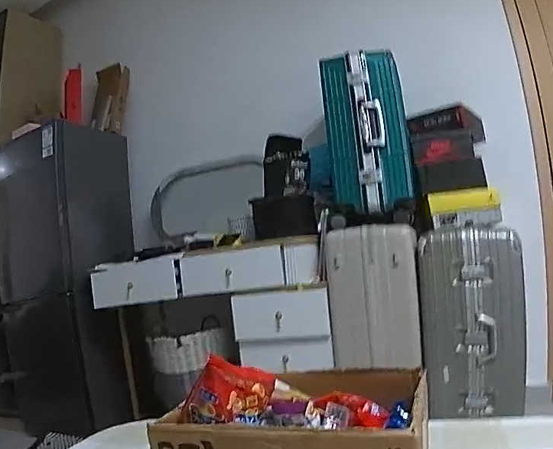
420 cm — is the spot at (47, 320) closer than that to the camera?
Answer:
yes
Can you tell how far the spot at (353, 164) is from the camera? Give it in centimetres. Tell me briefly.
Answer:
The spot at (353, 164) appears at a camera distance of 174.2 cm.
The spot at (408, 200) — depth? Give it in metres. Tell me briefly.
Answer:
Looking through the camera, the spot at (408, 200) is about 1.705 m away.
